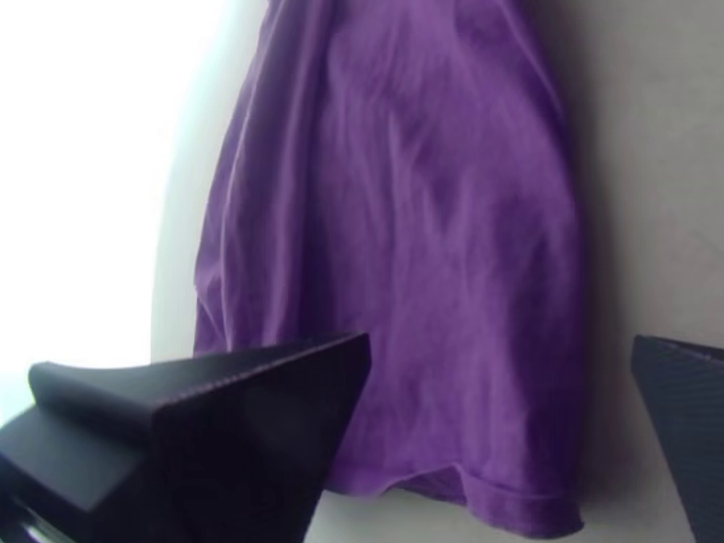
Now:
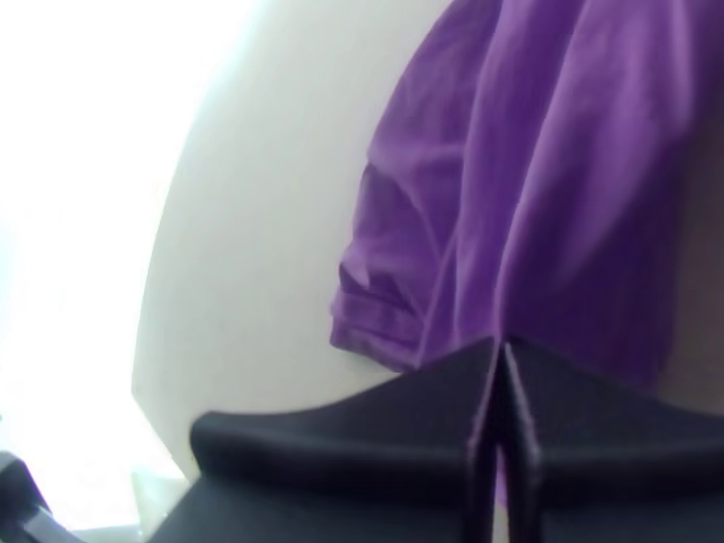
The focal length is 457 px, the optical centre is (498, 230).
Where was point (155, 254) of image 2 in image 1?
hidden
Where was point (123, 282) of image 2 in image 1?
hidden
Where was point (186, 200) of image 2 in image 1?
[163, 345]
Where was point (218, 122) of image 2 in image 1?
[170, 267]
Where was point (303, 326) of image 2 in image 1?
hidden
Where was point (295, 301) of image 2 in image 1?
hidden
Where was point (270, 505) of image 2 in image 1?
on the gripper
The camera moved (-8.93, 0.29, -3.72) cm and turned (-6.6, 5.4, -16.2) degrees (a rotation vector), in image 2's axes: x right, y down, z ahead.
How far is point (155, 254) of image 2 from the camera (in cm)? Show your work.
In image 1: hidden, so can't triangulate
Estimated depth ≈ 40.5 cm
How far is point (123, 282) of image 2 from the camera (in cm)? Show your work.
In image 1: hidden, so can't triangulate
Estimated depth ≈ 46.3 cm
